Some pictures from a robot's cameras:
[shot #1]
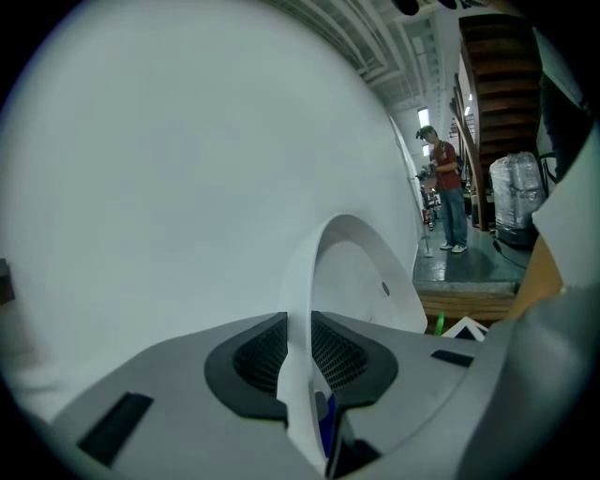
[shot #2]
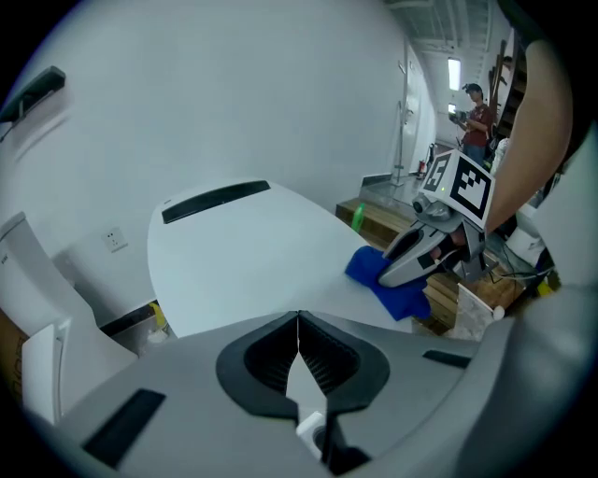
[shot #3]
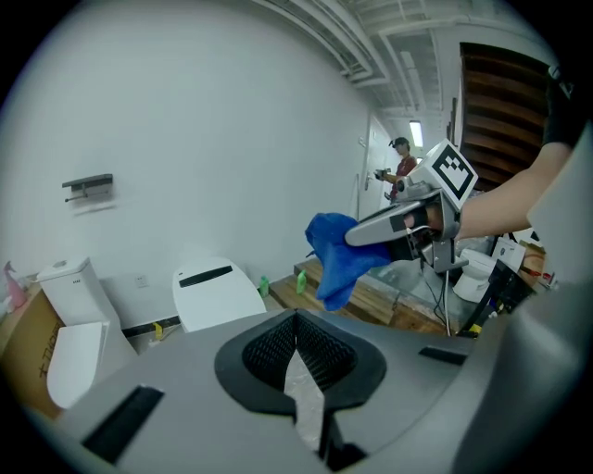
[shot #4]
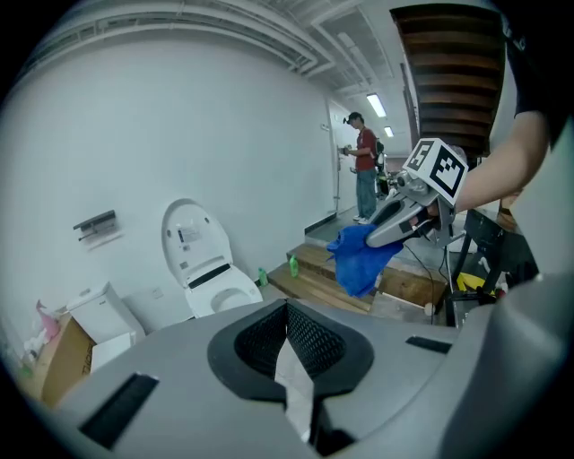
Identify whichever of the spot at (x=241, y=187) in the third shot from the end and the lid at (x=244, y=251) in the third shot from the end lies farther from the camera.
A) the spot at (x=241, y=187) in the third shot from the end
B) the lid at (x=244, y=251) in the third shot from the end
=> A)
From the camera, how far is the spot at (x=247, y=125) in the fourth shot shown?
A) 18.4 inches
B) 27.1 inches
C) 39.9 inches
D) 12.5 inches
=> C)
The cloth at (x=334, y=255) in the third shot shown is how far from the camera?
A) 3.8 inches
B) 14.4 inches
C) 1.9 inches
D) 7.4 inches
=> D)
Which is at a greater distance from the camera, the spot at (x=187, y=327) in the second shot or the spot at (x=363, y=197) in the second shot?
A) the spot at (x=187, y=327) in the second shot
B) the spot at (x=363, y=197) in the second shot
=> B)
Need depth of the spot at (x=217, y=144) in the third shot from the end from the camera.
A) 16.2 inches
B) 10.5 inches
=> A)
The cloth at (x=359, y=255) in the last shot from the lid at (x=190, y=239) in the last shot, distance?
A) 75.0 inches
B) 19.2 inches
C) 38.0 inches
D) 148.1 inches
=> C)
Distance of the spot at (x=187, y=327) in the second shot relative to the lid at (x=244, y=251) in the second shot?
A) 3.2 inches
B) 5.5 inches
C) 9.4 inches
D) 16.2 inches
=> B)
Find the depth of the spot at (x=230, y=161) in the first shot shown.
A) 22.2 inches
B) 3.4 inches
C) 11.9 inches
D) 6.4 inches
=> D)
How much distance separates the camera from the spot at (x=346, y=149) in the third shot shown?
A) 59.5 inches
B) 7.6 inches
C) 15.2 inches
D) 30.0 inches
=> A)
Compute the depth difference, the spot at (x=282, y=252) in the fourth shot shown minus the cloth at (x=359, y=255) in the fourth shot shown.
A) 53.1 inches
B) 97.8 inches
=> A)
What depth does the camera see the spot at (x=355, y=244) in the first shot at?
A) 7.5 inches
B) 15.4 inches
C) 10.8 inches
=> C)
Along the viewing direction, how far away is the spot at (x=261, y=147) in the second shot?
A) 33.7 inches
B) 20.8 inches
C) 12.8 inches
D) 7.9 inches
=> B)
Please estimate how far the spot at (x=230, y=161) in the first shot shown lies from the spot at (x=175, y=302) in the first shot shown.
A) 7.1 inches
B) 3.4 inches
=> A)
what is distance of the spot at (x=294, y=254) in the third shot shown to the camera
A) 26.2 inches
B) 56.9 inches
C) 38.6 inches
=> B)
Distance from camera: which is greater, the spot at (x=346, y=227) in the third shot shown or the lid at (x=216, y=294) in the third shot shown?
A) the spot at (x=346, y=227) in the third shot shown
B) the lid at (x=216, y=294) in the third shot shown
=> B)
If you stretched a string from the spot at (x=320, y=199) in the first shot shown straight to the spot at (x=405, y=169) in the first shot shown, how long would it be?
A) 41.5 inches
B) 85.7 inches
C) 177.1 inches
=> B)
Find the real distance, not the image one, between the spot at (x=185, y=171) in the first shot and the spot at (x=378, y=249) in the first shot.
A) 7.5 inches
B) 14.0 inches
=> B)
